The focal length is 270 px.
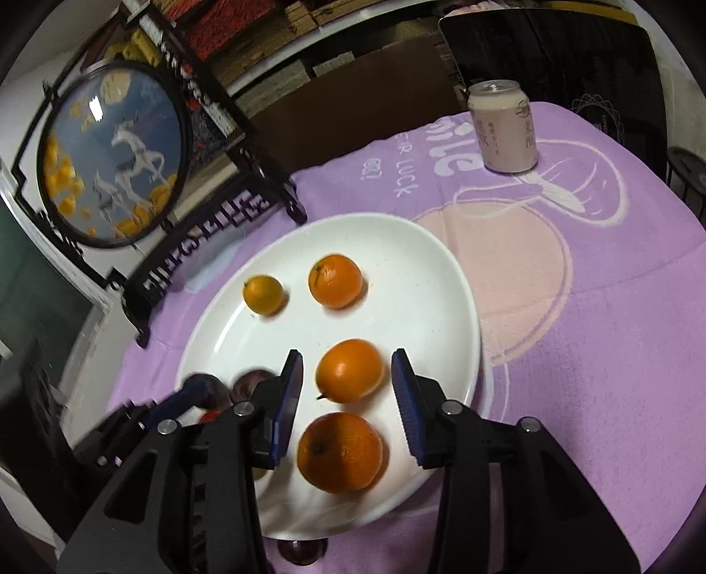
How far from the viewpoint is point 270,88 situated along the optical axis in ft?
2.627

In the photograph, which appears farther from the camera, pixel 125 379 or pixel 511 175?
pixel 125 379

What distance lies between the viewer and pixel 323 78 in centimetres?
73.6

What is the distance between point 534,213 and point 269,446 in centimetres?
23.3

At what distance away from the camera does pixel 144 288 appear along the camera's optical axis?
0.408m

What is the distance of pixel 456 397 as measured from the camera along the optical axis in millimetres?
111

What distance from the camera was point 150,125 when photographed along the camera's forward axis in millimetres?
248

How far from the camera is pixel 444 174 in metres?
0.272

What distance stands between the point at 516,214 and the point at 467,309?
120 mm

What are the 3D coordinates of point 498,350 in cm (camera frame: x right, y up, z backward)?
(8.7, -3.6, -13.9)

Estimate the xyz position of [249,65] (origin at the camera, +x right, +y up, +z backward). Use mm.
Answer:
(-369, 824, -698)

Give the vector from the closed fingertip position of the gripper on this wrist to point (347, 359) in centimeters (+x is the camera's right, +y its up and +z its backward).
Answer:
(-0.2, -0.1, -1.3)

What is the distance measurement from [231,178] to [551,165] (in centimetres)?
41.1

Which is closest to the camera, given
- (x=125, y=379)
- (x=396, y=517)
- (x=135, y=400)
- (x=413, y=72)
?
(x=396, y=517)

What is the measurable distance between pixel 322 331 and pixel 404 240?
0.306 ft

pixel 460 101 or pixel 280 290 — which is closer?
pixel 280 290

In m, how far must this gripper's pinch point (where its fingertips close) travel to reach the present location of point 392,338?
0.054

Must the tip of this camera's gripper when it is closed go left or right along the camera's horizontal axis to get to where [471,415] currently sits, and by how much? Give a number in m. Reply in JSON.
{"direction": "right", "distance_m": 0.035}

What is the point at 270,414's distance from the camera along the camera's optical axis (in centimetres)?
7.6

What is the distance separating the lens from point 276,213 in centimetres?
40.7

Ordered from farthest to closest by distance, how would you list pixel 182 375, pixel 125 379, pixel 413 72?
pixel 413 72, pixel 125 379, pixel 182 375

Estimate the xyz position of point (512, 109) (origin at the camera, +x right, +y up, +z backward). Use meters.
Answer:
(0.144, 0.158, -0.169)

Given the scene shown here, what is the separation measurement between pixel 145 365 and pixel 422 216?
1.540ft

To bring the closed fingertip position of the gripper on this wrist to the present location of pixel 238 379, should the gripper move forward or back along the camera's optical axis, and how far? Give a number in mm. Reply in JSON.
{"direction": "forward", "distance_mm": 46}

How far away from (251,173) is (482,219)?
1.031 ft

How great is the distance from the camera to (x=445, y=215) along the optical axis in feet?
0.755

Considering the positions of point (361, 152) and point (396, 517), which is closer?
point (396, 517)
